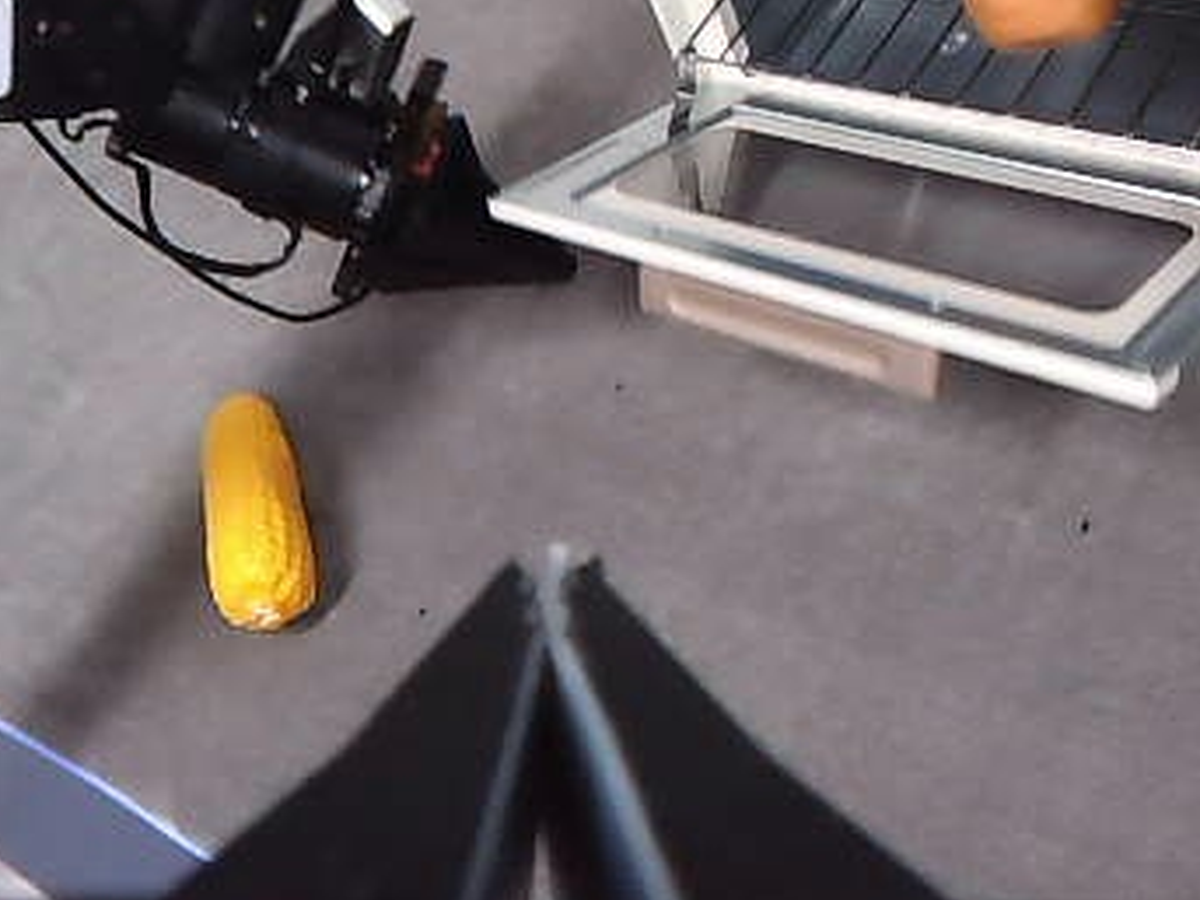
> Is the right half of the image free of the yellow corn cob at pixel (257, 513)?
yes
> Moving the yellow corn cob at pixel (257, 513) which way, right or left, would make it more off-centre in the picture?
left
